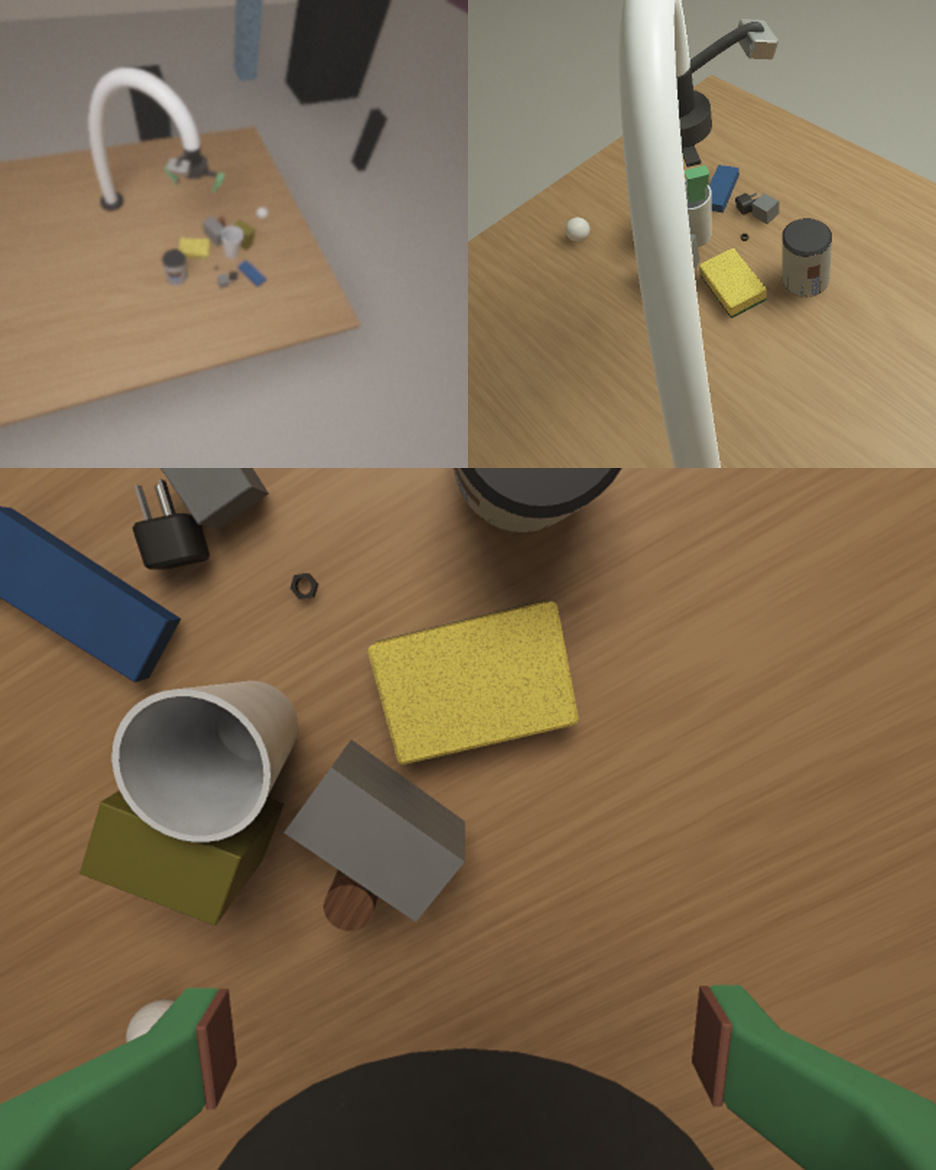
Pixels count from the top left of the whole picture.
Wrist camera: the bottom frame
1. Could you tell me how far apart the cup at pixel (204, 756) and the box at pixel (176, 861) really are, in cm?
7.0
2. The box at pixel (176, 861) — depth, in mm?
356
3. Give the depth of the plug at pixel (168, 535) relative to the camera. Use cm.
36.7
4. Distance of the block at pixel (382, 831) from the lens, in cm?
37.6
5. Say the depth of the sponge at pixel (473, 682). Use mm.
388
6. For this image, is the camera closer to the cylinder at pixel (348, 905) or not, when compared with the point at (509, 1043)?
Yep.
